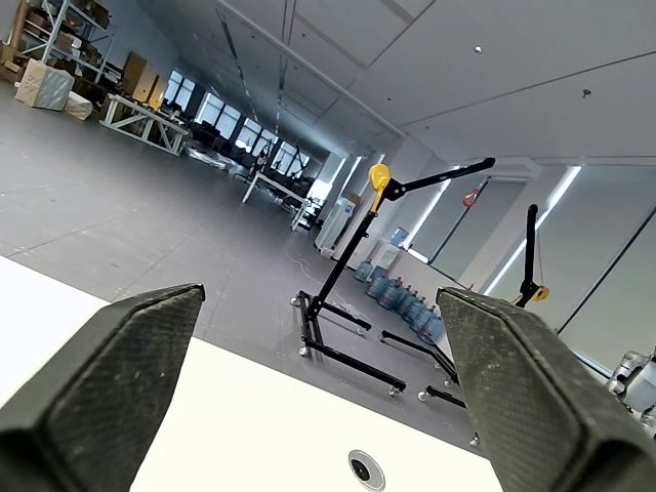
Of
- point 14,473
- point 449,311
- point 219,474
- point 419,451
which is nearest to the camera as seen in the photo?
point 14,473

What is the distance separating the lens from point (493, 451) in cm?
6.9

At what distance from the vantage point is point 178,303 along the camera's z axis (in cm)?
8.4

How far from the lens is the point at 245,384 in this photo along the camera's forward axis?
1.425 ft

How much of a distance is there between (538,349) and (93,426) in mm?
83

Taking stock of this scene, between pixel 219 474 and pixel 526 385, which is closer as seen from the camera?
pixel 526 385

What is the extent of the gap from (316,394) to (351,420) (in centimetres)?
6.8

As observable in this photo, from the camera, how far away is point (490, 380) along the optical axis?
0.07 metres

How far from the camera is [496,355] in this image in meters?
0.07

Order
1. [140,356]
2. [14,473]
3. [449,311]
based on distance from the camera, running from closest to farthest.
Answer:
1. [14,473]
2. [140,356]
3. [449,311]

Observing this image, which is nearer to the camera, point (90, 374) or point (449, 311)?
point (90, 374)

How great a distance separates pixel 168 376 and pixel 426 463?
0.54 metres

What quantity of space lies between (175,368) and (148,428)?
0.02 meters

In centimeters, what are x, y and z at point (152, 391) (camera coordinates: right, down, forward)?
(-4.0, 2.8, 7.1)

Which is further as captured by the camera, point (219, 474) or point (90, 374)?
point (219, 474)

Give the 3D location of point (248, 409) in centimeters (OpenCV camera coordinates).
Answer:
(-10.1, 18.0, 39.7)

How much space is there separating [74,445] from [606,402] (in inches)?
3.39

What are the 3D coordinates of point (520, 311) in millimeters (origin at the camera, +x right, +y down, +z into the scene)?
(44, 10, 71)

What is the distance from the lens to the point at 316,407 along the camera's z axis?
475mm

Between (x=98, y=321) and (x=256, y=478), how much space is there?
331 millimetres

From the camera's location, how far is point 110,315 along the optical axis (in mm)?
65

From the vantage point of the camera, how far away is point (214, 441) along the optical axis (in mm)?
333

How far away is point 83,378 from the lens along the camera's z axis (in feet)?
0.17
